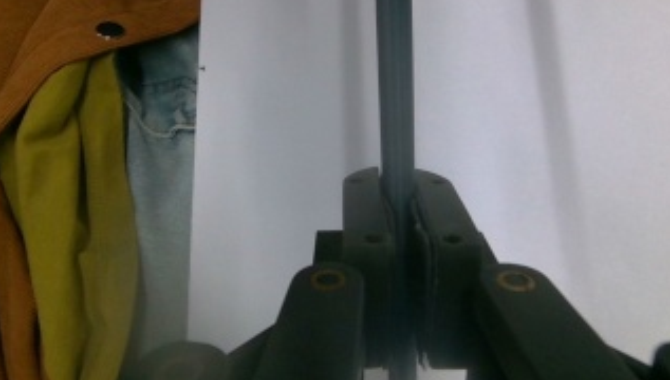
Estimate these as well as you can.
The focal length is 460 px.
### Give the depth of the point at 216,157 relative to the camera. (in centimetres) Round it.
19 centimetres

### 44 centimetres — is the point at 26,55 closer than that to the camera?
Yes

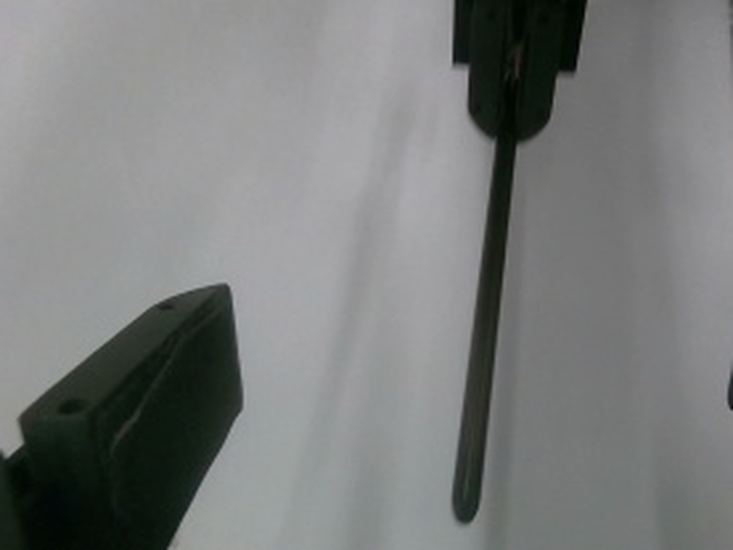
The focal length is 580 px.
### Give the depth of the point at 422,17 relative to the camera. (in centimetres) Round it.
25 centimetres

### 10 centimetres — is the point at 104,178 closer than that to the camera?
No

